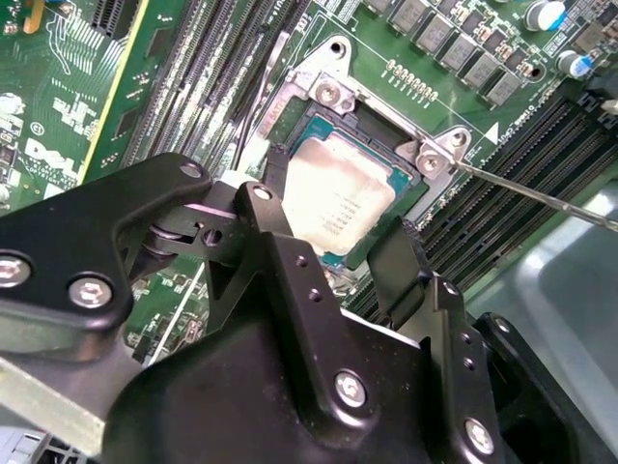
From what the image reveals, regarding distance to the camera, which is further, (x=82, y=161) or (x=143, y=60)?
(x=82, y=161)

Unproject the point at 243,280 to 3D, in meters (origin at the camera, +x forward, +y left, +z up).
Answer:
(0.095, 0.016, -0.013)

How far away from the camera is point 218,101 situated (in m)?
0.139

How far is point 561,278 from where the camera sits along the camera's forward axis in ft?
0.507

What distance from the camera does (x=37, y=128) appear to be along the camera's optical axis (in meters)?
0.149

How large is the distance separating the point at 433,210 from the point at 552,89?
0.060m

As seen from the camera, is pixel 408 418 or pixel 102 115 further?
pixel 102 115

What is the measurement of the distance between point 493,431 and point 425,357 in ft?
0.072

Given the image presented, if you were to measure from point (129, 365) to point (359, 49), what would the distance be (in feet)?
0.384

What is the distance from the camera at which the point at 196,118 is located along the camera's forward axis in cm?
14.2

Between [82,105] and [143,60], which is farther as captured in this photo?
[82,105]

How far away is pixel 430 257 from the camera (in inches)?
6.78

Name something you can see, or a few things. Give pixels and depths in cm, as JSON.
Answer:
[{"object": "socket", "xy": [378, 130], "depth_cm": 14.3}]

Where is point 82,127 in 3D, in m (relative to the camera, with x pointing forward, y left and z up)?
(0.148, 0.088, 0.040)

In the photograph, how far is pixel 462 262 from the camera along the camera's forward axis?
0.567 ft

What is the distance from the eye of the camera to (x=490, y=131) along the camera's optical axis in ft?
0.469

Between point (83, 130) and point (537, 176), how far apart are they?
0.179m

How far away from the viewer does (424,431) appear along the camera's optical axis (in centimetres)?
7.1
